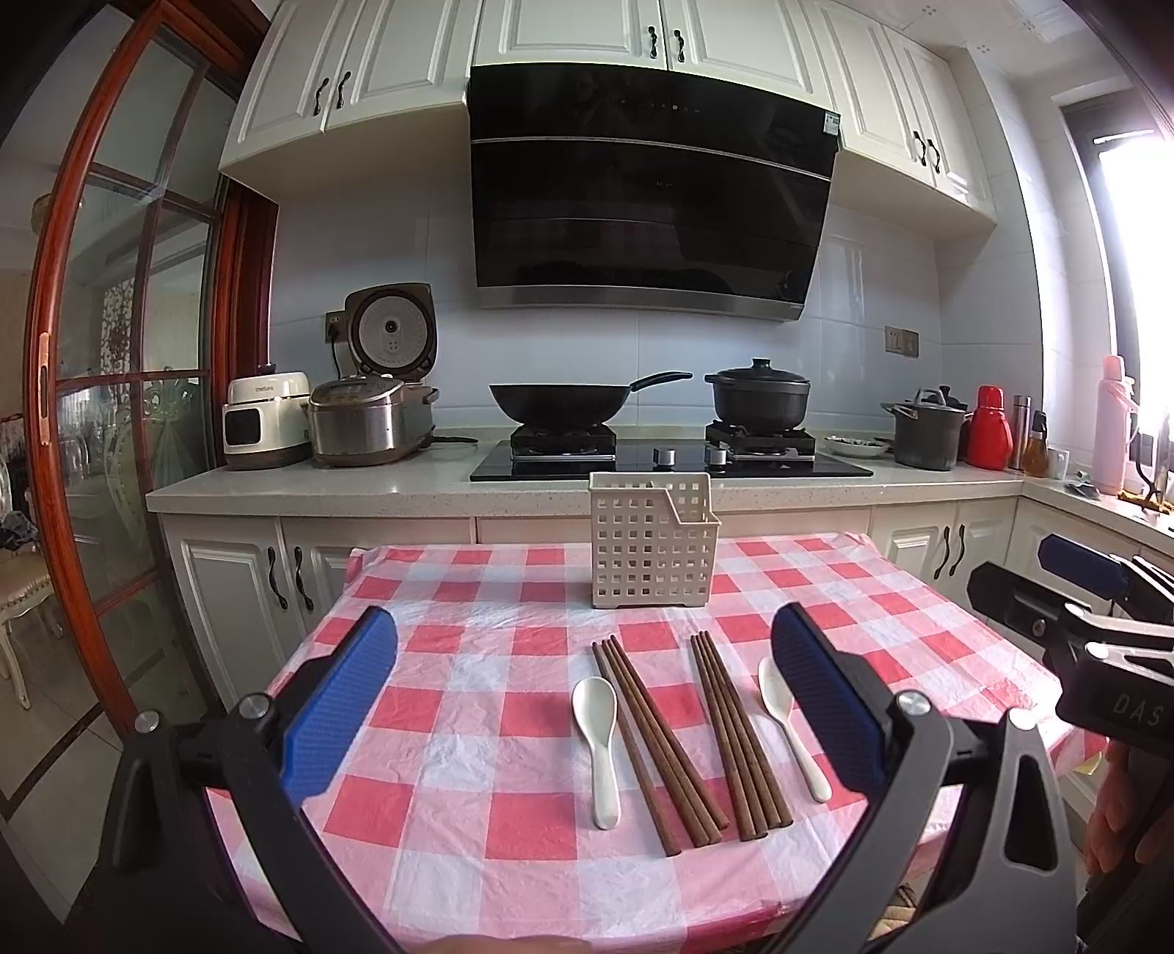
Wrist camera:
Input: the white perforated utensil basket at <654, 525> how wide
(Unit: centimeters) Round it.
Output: 14
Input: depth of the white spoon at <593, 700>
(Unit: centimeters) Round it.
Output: 34
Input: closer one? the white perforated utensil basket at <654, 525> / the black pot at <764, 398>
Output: white perforated utensil basket
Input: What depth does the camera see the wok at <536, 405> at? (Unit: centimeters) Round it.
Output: 88
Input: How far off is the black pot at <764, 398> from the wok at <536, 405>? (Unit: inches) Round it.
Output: 19
